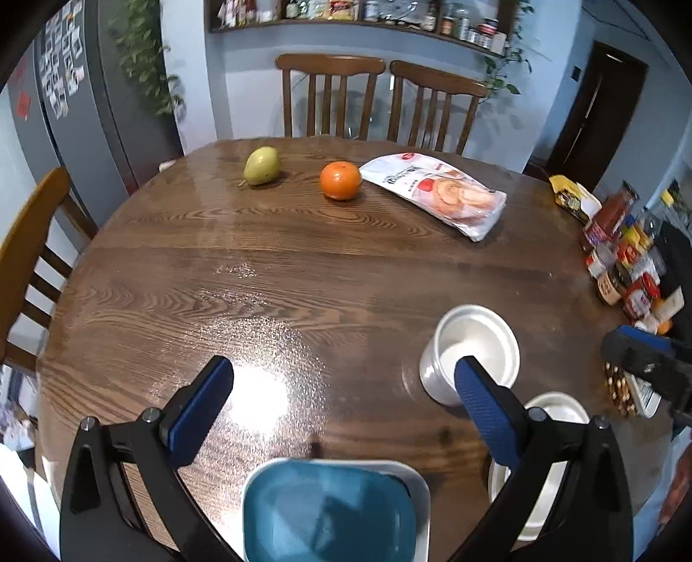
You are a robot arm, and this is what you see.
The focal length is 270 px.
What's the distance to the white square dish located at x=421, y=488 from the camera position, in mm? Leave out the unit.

158

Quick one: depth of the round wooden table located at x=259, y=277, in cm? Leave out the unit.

28.9

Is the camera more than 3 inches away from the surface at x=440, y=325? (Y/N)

Y

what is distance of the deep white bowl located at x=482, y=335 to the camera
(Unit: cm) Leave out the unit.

21.7

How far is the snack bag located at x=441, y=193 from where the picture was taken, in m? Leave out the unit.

0.339

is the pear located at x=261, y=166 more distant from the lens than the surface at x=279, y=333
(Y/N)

Y

